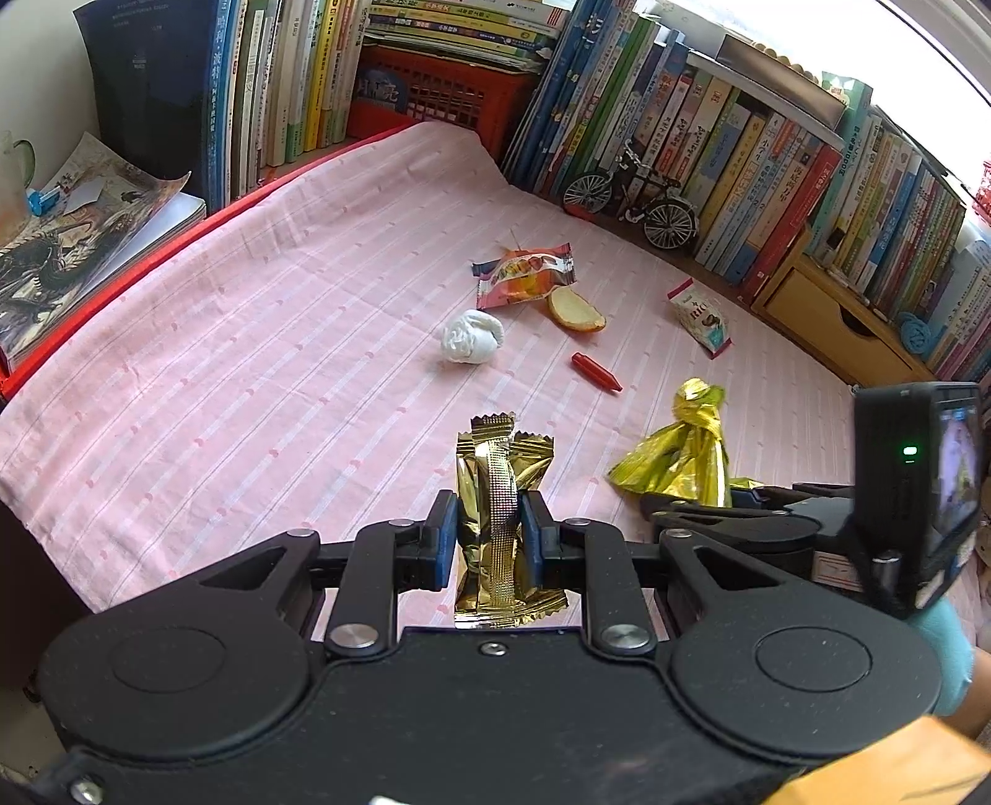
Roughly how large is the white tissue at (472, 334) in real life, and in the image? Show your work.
Physical size ≈ 3.7 cm
Endpoints: (470, 362), (475, 310)
Size in pixels = √((475 − 470)² + (362 − 310)²) = 52 px
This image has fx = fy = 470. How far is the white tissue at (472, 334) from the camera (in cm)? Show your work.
Depth = focal length × physical size / size in pixels = 470 × 3.7 / 52 = 33.4 cm
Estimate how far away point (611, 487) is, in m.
0.294
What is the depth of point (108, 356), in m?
0.224
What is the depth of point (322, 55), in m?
0.396
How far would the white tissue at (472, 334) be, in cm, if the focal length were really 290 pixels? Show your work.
Depth = focal length × physical size / size in pixels = 290 × 3.7 / 52 = 20.6 cm
